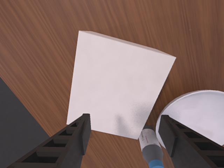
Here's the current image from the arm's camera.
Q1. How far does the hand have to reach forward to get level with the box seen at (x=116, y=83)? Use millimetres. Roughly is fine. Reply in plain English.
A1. Moving straight along its axis, the tool tip reaches the level of the box seen at (x=116, y=83) after 87 millimeters.

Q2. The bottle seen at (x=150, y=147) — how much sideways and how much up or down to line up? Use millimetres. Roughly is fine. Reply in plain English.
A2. Before approaching the bottle seen at (x=150, y=147), the arm must first move 75 millimeters to the right and 162 millimeters down.

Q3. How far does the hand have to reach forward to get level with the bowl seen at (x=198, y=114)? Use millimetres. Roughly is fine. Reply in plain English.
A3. The fingertips would draw level with the bowl seen at (x=198, y=114) after a forward move of 182 millimeters.

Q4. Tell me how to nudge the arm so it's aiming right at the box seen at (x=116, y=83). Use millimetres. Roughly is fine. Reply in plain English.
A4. The sideways and vertical offset from the gripper's axis to the box seen at (x=116, y=83) is 7 millimeters to the left and 7 millimeters up.

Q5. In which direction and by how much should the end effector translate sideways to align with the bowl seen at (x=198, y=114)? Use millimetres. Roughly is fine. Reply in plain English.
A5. The horizontal offset in the image from the tool tip to the bowl seen at (x=198, y=114) is 213 millimeters to the right.

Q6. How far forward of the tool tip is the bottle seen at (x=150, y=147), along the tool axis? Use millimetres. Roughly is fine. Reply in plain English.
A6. The forward distance from the fingertips along the gripper's axis to the bottle seen at (x=150, y=147) is 116 millimeters.

